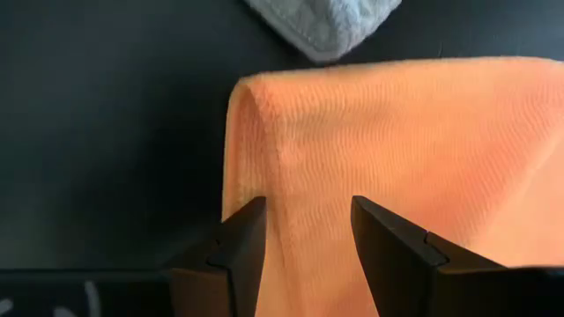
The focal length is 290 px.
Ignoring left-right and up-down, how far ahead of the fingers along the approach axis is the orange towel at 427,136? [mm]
That'd be 25 mm.

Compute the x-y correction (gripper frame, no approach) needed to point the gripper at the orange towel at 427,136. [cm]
Move the gripper 5.3 cm to the right and 2.3 cm up.

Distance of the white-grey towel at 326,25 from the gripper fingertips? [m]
approx 0.064 m

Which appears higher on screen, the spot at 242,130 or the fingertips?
In the photo, the spot at 242,130 appears higher than the fingertips.

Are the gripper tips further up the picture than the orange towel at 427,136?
No.

